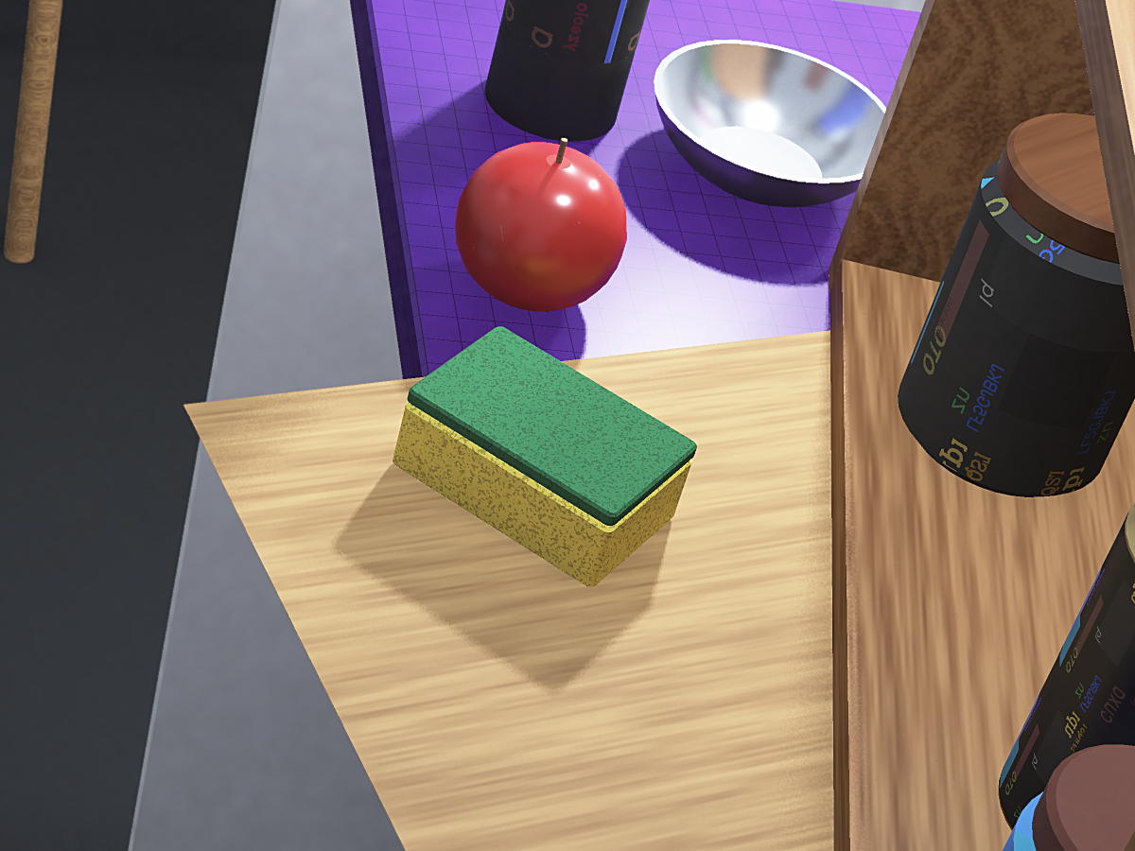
**Question:** Check which of the jar @ <1028, 323> and the bowl @ <767, 121> is farther from the camera.
**Answer:** Farther: the bowl

**Question:** Check which of the sponge @ <543, 454> and the spot at pixel <951, 147> is farther from the camera.
**Answer:** Farther: the spot at pixel <951, 147>

**Question:** Check which of the spot at pixel <920, 366> and the spot at pixel <795, 43> is farther from the camera.
**Answer:** Farther: the spot at pixel <795, 43>

**Question:** Check which of the spot at pixel <74, 464> and the spot at pixel <899, 55> is farther from the camera.
**Answer:** Farther: the spot at pixel <74, 464>

**Question:** Check which of the spot at pixel <831, 278> and the spot at pixel <713, 680> is farther from the camera.
**Answer:** Farther: the spot at pixel <831, 278>

**Question:** Tell me the distance between the sponge @ <543, 454> and the jar @ <1028, 323>. Measure in centimeters.
**Answer:** 17.8 cm

**Question:** The spot at pixel <951, 147> is how far from the bowl @ <767, 121> (centimeters)?
**Answer:** Looks like 14.7 cm.

